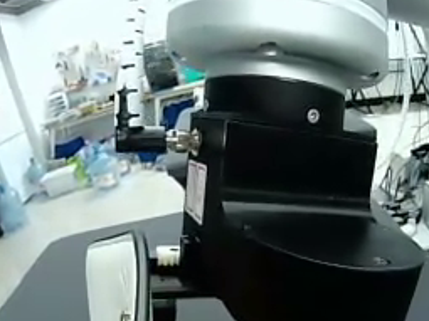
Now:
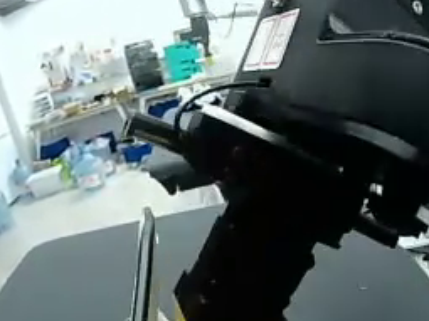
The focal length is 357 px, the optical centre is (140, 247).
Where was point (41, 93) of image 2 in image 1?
[56, 92]
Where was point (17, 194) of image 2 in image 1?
[31, 192]
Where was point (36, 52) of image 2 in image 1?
[51, 52]
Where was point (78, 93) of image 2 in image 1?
[92, 92]
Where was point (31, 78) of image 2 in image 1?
[46, 77]
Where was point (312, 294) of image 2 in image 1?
hidden
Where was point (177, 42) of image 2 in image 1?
hidden
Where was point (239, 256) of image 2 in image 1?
moved
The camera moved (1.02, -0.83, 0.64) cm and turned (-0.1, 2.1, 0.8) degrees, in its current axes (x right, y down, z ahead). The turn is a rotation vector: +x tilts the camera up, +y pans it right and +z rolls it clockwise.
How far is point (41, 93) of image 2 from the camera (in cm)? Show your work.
Same point in image 1: (56, 92)
Lens distortion: too large to triangulate
Depth ≈ 467.2 cm
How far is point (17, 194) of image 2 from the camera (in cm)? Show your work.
Same point in image 1: (31, 192)
Lens distortion: too large to triangulate
Depth ≈ 434.8 cm
